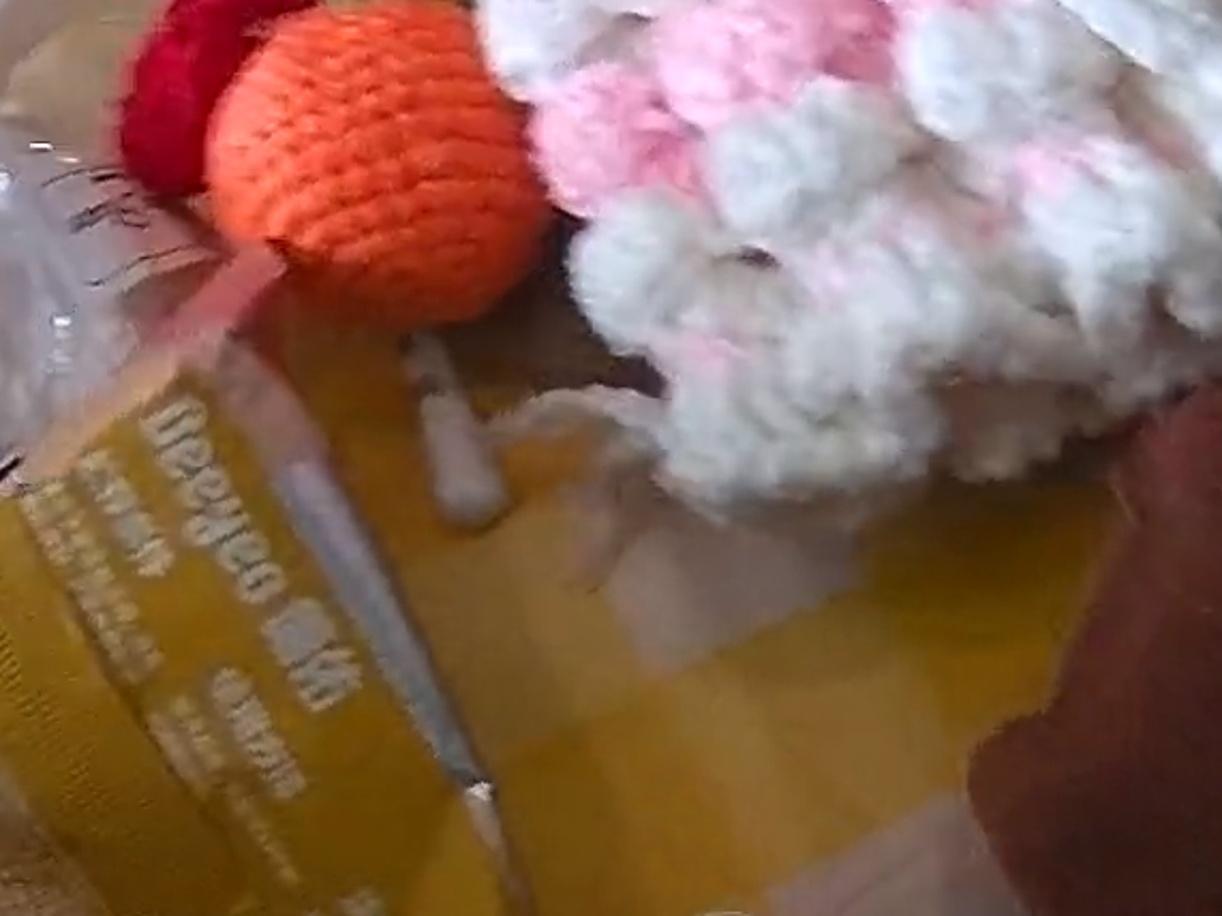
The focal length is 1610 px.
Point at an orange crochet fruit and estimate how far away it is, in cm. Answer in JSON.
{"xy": [367, 148], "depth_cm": 16.8}
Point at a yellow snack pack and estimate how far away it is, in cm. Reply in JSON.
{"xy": [140, 688], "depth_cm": 15.2}
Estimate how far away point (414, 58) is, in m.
0.17
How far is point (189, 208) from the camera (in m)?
0.18
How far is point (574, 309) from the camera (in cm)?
20.1
